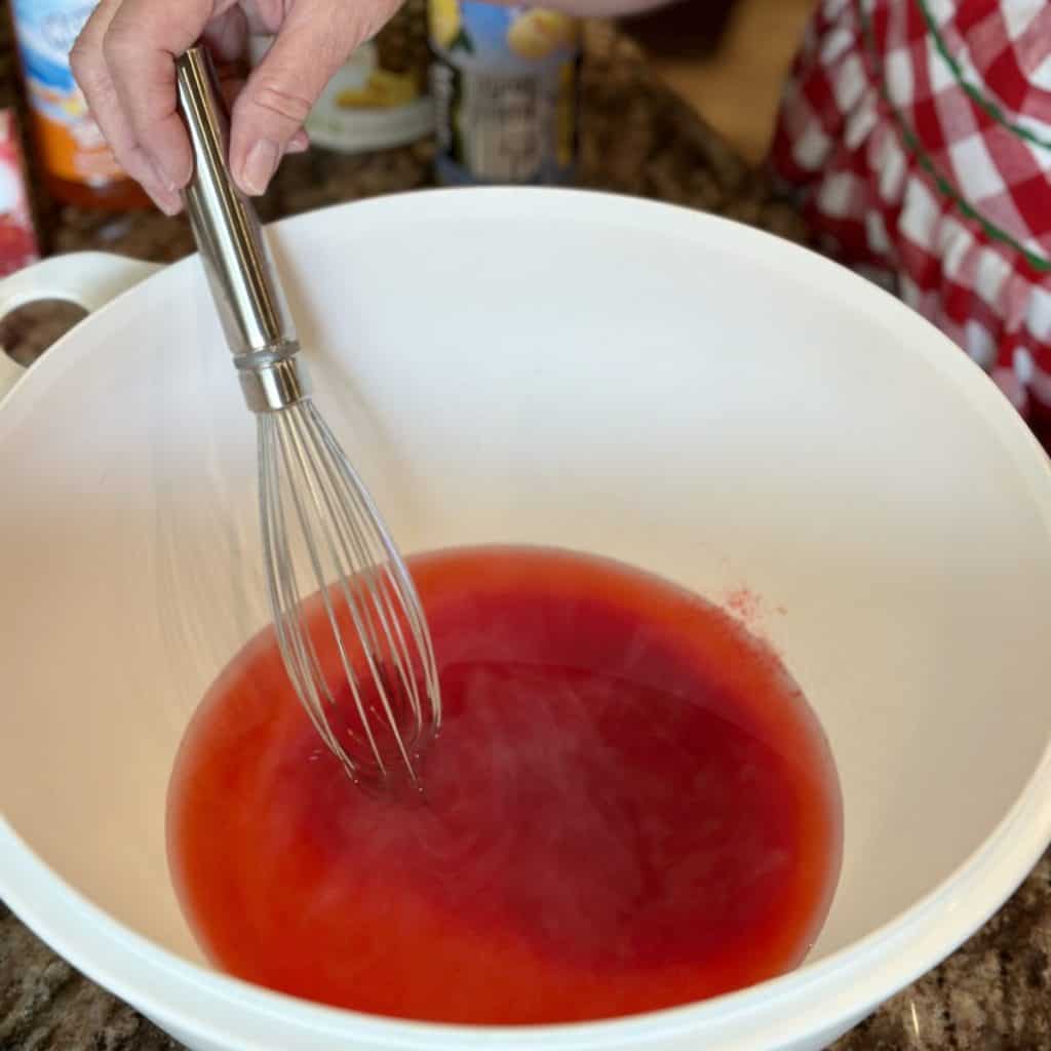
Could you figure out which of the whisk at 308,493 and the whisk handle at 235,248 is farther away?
the whisk

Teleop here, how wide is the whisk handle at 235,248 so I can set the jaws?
1.8cm

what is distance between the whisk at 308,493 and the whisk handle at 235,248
10.8cm

